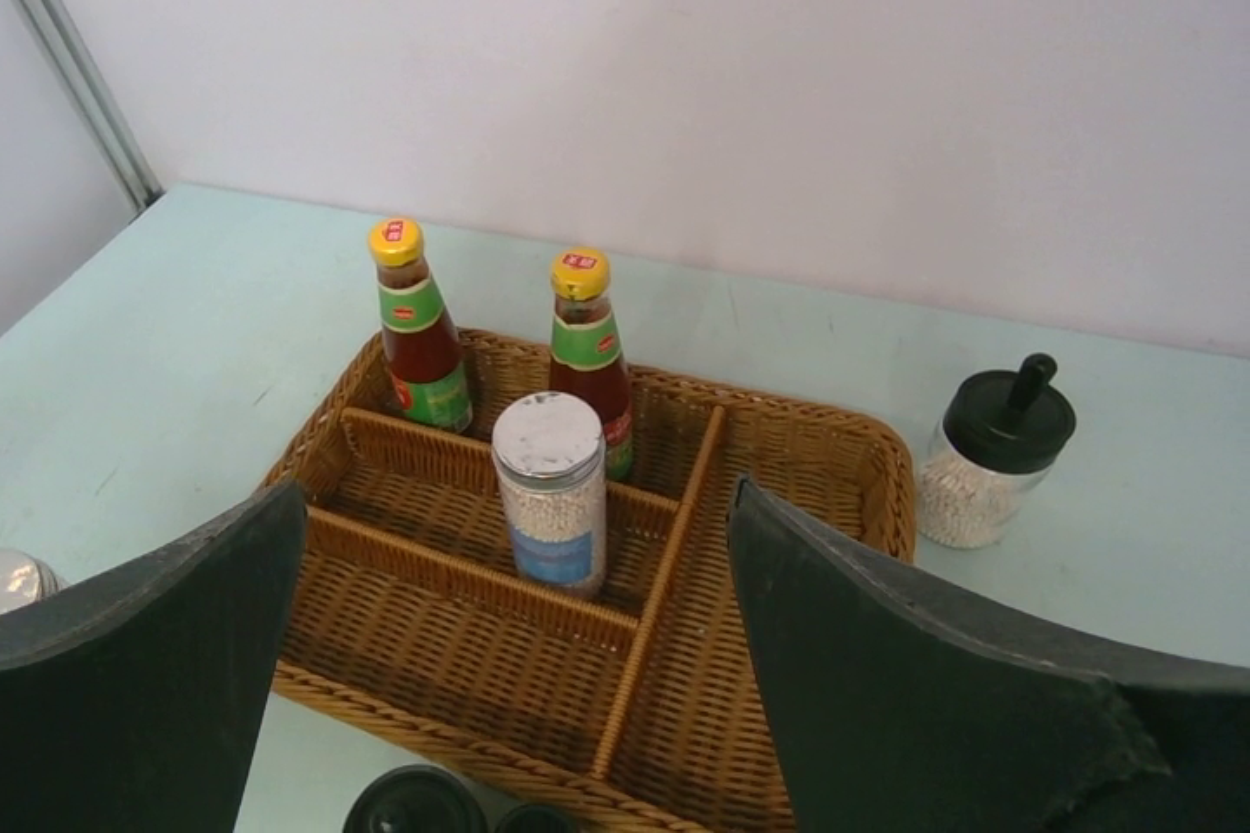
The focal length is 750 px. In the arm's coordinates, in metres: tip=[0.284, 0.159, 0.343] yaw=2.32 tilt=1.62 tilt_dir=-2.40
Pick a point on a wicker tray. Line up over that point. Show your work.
Wicker tray: at (582, 701)
Going straight down, the gripper lands: below the picture
Error right in the picture ≈ 0.001 m
Error up in the picture ≈ 0.085 m
Picture right, in the arm's axes = (cos(yaw), sin(yaw)) = (cos(2.32), sin(2.32)) = (-0.681, 0.732)
Picture up, in the arm's axes = (-sin(yaw), cos(yaw)) = (-0.732, -0.681)
Move = error right * picture right + error up * picture up = 0.001 * (-0.681, 0.732) + 0.085 * (-0.732, -0.681) = (-0.063, -0.057) m
Target = tip + move = (0.284, 0.159) + (-0.063, -0.057) = (0.221, 0.102) m
Length of the move = sqrt((-0.063)^2 + (-0.057)^2) = 0.085 m
Lined up before the move (within 0.02 m)? 0.085 >= 0.02, so no
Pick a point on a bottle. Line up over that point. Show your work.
Bottle: at (419, 334)
Going straight down, the gripper lands: below the picture
Error right in the picture ≈ -0.084 m
Error up in the picture ≈ 0.278 m
Picture right, in the arm's axes = (cos(yaw), sin(yaw)) = (cos(2.32), sin(2.32)) = (-0.681, 0.732)
Picture up, in the arm's axes = (-sin(yaw), cos(yaw)) = (-0.732, -0.681)
Move = error right * picture right + error up * picture up = -0.084 * (-0.681, 0.732) + 0.278 * (-0.732, -0.681) = (-0.146, -0.251) m
Target = tip + move = (0.284, 0.159) + (-0.146, -0.251) = (0.138, -0.092) m
Length of the move = sqrt((-0.146)^2 + (-0.251)^2) = 0.290 m
Lined up before the move (within 0.02 m)? 0.290 >= 0.02, so no
